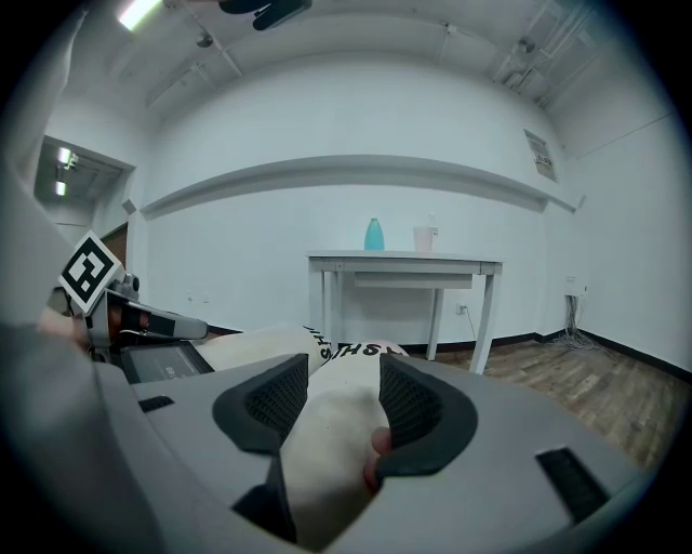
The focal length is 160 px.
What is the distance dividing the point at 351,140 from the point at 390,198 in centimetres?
51.2

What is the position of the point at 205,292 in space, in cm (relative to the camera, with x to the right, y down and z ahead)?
(-139.6, 17.5, 135.4)

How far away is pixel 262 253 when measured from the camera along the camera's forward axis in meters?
1.25

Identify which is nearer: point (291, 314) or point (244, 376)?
point (244, 376)

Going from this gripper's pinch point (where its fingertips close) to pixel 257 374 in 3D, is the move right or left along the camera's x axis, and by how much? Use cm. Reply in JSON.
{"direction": "left", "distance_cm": 3.7}

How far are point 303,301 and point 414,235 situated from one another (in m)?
0.95

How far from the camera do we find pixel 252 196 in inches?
47.95

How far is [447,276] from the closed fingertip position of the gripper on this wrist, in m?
0.64

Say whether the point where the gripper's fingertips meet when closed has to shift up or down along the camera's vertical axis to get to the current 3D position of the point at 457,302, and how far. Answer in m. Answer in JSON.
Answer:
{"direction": "down", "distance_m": 0.157}

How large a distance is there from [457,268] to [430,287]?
127 millimetres

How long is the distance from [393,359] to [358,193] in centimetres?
123.4

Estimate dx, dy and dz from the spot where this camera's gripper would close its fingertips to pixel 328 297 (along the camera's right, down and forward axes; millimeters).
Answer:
(-117, 109, 1107)

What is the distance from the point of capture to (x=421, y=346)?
114.1 centimetres

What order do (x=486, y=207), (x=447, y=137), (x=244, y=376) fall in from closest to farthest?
(x=244, y=376), (x=447, y=137), (x=486, y=207)

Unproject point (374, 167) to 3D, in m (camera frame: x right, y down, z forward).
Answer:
(0.228, -0.821, 1.099)

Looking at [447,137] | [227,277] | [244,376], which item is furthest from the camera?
[227,277]

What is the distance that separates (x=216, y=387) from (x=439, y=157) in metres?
1.44

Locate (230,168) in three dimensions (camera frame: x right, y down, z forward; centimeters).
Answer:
(-96.2, -90.6, 107.1)

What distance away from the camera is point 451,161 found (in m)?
0.91

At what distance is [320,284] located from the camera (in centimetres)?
58.7

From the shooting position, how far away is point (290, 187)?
46.49 inches

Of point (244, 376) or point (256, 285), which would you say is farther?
point (256, 285)

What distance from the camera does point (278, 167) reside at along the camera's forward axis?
1096 mm

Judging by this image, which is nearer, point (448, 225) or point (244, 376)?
point (244, 376)

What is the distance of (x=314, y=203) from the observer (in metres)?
1.17

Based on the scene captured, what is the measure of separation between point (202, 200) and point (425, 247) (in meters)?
2.00

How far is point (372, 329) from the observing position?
1.18 meters
